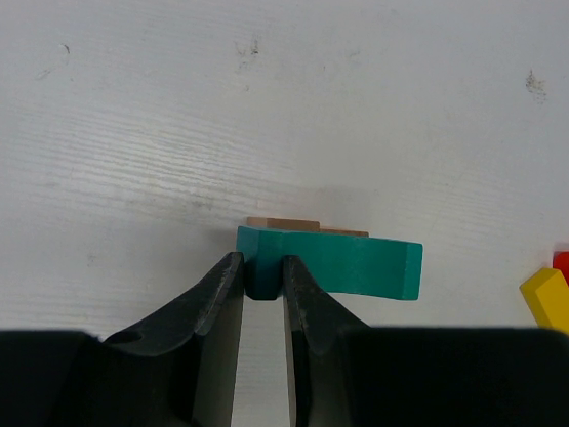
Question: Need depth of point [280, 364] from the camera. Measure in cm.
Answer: 22.7

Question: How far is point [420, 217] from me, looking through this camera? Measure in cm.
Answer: 25.0

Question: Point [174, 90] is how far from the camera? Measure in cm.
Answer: 21.1

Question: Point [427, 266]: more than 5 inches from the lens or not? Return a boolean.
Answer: true

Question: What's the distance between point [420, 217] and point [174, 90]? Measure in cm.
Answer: 16.3

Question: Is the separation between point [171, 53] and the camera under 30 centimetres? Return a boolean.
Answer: true

